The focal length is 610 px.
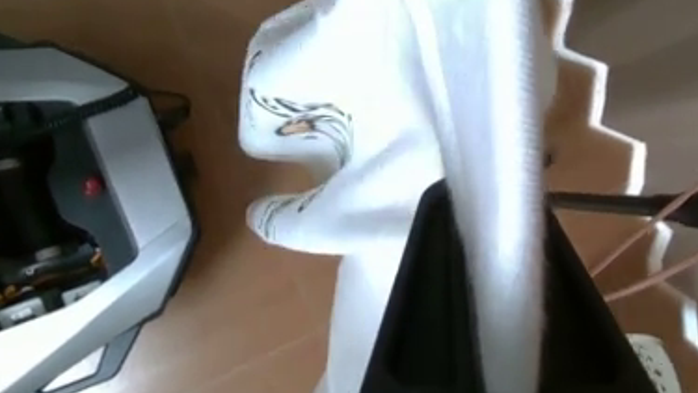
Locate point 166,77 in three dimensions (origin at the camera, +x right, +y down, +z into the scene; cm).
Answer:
(-34.2, -22.7, 121.3)

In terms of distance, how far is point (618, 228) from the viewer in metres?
1.285

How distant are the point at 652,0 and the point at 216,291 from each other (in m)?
1.005

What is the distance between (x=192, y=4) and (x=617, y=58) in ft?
2.786

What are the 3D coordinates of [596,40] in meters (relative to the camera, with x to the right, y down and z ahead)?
(0.534, -0.337, 1.232)

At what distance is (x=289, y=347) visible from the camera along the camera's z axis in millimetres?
1289

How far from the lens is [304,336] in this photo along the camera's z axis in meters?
1.289

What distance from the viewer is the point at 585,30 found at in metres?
1.245

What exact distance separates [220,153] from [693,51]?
0.894 meters

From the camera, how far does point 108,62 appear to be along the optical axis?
1203 millimetres

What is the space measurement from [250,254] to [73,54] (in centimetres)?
49.1

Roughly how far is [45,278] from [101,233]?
13.3 cm

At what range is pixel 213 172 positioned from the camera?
1235 millimetres

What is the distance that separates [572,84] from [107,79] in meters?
0.899

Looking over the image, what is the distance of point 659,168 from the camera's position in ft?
3.879

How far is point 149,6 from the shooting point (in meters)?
1.200

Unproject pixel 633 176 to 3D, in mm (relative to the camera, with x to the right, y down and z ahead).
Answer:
(643, -47, 1269)

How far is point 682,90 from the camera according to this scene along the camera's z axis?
101.8 cm
